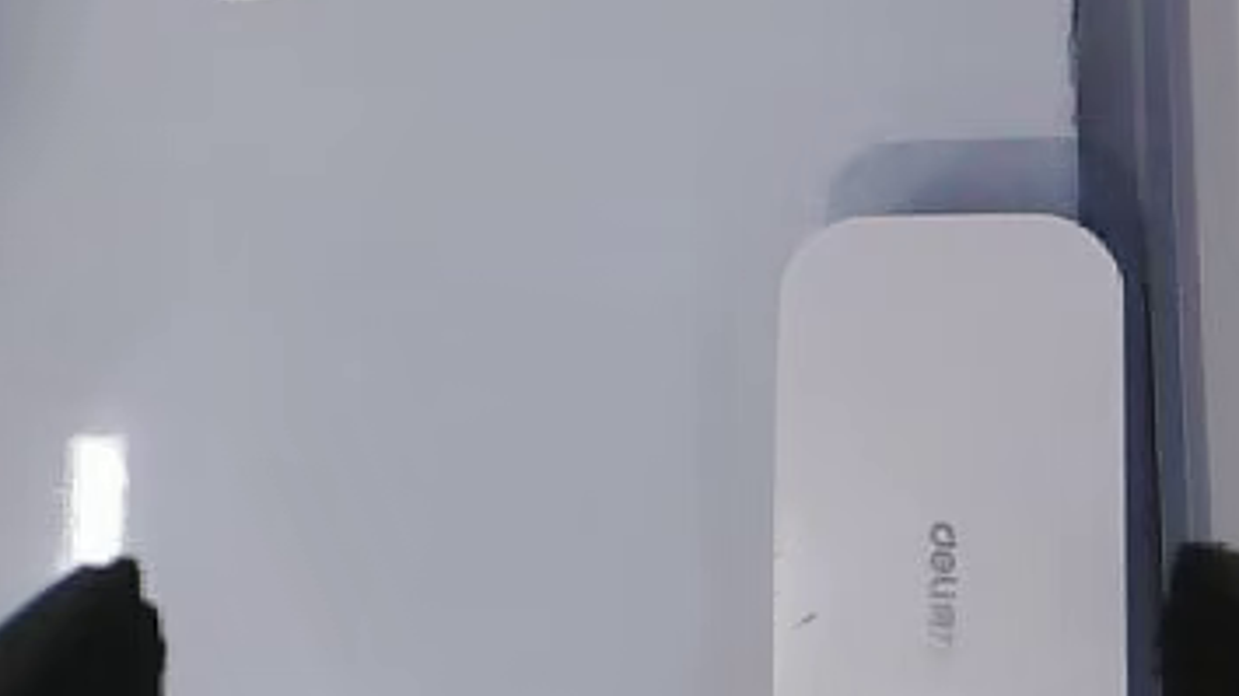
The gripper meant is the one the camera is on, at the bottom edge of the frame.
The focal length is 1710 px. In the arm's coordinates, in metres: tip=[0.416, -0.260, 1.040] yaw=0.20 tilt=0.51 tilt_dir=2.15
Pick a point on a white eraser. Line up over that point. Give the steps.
White eraser: at (950, 582)
Spot straight below the gripper: (844, 493)
Offset right in the picture ~ 0.017 m
Offset up in the picture ~ -0.015 m
Picture right, in the arm's axes = (cos(yaw), sin(yaw)) = (cos(0.20), sin(0.20)) = (0.980, 0.199)
Picture up, in the arm's axes = (-sin(yaw), cos(yaw)) = (-0.199, 0.980)
Move = offset right * picture right + offset up * picture up = 0.017 * (0.980, 0.199) + (-0.015) * (-0.199, 0.980) = (0.020, -0.011) m
New position = tip + move = (0.416, -0.260) + (0.020, -0.011) = (0.436, -0.271) m
Length of the move = sqrt(0.020**2 + (-0.011)**2) = 0.023 m
Lined up before moving (within 0.02 m)? 0.023 >= 0.02, so no
